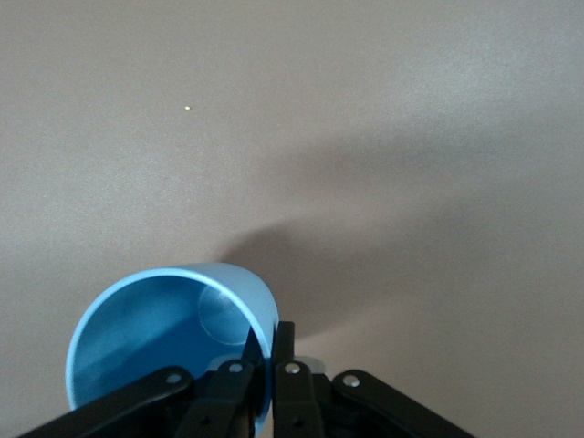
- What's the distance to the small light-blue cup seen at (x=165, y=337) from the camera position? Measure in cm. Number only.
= 18.2
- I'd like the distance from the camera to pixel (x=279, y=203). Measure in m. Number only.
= 0.228
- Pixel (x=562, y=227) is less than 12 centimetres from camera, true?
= Nope.
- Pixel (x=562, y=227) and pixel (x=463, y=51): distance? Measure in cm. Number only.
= 13.6
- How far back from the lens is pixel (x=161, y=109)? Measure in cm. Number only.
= 21.6
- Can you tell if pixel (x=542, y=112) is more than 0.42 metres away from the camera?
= Nope.
